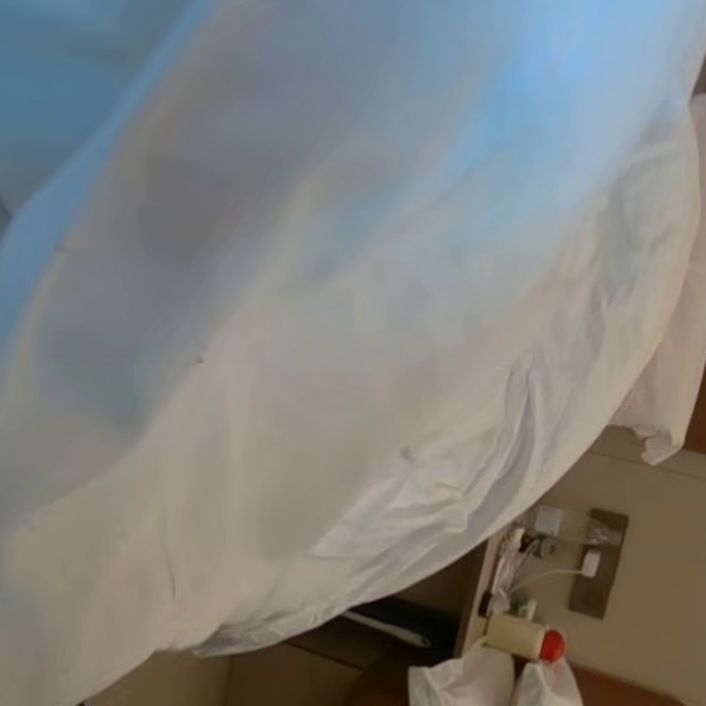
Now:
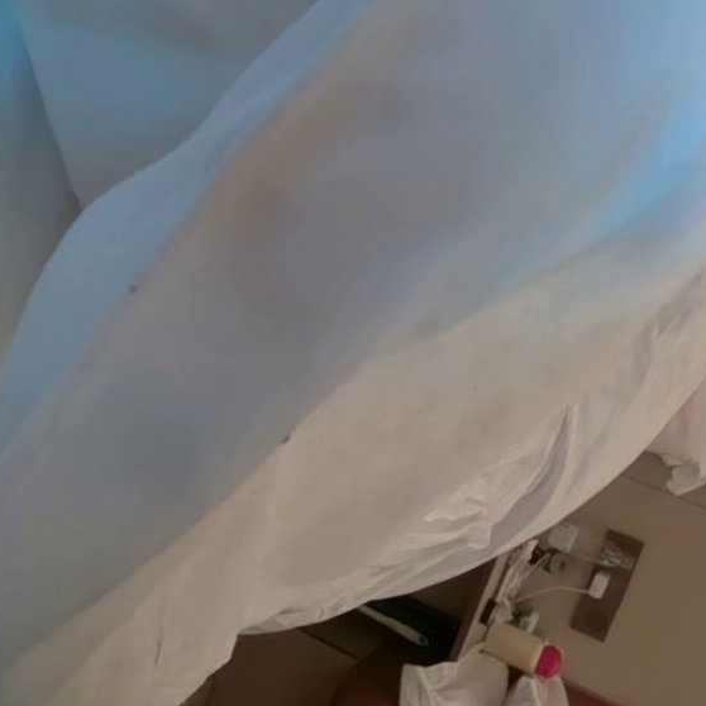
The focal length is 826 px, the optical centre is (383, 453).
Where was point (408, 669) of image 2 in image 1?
[413, 672]
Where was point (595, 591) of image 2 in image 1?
[587, 570]
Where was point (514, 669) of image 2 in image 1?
[518, 658]
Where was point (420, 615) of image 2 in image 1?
[418, 617]
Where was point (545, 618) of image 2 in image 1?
[543, 603]
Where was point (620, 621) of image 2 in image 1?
[616, 597]
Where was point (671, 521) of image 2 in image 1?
[651, 492]
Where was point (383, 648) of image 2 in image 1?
[387, 655]
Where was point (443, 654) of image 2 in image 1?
[446, 653]
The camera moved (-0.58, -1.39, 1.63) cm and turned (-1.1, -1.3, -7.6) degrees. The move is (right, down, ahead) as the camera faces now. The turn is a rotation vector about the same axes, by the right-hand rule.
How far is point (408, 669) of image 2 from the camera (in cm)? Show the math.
Same point in image 1: (413, 672)
Lens distortion: small
With the camera's turn undone = (413, 672) rotated by (1.1, 1.3, 7.6) degrees = (403, 659)
Shift in y = 659 - 669 = -10 px
Pixels from centre = 659 - 453 = 206 px
Depth = (focal length * move down - pixels from centre * move ahead) / shift = (826 * (-1.39) - 206 * 1.63) / (-10) = (-1148.14 - 335.78) / (-10) = -1483.92 / (-10) = 148.4 cm
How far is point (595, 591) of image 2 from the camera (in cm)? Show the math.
Same point in image 1: (587, 570)
Lens distortion: small
With the camera's turn undone = (587, 570) rotated by (1.1, 1.3, 7.6) degrees = (590, 582)
Shift in y = 582 - 591 = -9 px, too small to triangulate
Estimated depth: about 171.0 cm
